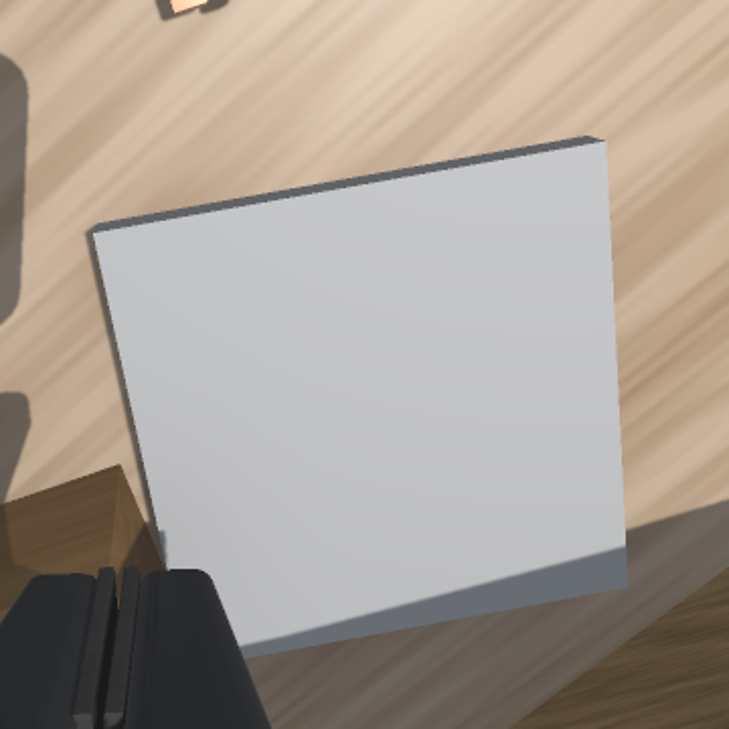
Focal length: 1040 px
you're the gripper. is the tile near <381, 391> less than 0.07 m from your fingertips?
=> No
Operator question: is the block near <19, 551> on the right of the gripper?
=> No
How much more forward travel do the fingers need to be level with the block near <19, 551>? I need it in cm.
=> Roughly 9.7 cm ahead of the tips.
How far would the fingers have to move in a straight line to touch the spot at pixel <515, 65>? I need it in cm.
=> The fingertips are 15.2 cm from the spot at pixel <515, 65>.
